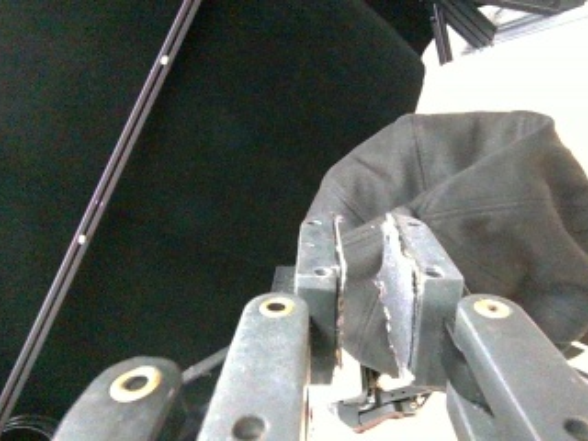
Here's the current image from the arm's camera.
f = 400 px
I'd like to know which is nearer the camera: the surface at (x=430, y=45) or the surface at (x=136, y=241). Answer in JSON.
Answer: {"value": "surface at (x=136, y=241)"}
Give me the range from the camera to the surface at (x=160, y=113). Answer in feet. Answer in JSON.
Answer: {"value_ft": 3.9}
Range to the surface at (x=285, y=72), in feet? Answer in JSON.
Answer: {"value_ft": 4.3}
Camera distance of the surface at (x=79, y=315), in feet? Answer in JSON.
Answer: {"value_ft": 4.0}
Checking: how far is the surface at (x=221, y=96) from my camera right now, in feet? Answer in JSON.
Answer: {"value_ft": 4.1}
